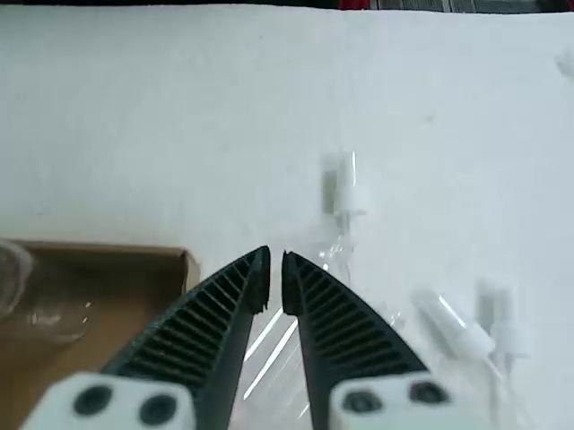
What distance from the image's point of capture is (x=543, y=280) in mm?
286

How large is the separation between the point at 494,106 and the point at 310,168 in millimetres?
167

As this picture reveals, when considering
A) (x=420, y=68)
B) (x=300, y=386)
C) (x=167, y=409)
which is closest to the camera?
(x=167, y=409)

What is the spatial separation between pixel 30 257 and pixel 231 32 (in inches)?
9.43

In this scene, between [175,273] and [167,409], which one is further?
[175,273]

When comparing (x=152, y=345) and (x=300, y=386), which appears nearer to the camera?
(x=152, y=345)

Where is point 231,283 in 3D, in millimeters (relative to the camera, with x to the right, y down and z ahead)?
(-18, 20, 119)

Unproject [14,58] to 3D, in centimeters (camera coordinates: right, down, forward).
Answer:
(-22.7, -12.8, 32.8)

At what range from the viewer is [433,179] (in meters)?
0.31

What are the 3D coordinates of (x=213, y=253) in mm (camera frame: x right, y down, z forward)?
(-55, 26, 278)

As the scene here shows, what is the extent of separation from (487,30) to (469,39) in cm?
2.2

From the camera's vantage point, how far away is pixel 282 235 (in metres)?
0.29

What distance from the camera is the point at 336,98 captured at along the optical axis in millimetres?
332

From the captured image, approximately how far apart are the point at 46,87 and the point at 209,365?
320mm

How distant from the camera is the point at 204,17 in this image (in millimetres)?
354

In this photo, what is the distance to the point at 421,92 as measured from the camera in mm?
339

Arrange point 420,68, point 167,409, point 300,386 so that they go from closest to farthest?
point 167,409, point 300,386, point 420,68

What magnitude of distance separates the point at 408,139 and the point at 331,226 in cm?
9.9

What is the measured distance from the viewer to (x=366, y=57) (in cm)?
34.9

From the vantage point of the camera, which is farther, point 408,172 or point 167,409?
point 408,172

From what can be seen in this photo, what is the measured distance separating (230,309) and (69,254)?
0.508ft

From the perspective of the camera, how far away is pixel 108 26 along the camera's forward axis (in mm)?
345

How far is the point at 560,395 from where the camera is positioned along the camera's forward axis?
25.9 centimetres
